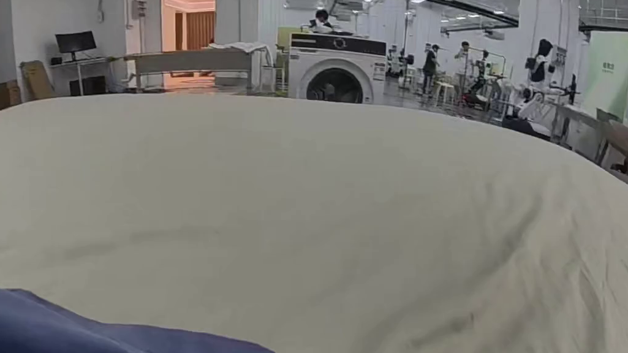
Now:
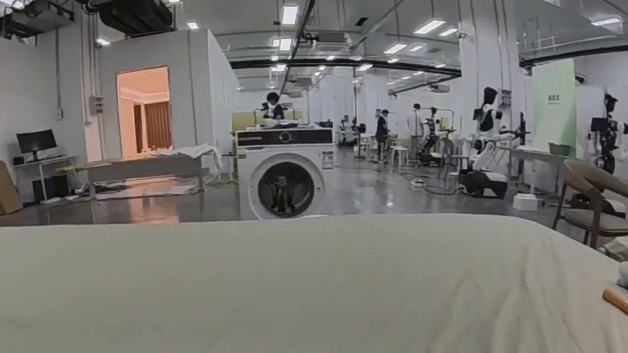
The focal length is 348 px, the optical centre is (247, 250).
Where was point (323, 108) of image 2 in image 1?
[371, 34]
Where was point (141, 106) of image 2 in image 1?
[183, 15]
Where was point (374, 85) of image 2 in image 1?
[426, 19]
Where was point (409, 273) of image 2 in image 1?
[465, 145]
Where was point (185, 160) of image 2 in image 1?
[236, 55]
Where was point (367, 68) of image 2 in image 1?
[421, 1]
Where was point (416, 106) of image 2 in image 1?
[468, 46]
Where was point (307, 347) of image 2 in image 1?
[384, 163]
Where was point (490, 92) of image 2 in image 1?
[545, 44]
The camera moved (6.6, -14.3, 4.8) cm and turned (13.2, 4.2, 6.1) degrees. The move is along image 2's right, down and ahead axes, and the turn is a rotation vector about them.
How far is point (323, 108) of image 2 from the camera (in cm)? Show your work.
In image 1: (371, 34)
Lens distortion: too large to triangulate
Depth by eye: about 722.6 cm
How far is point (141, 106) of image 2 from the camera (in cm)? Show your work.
In image 1: (183, 15)
Lens distortion: too large to triangulate
Depth by eye: about 674.2 cm
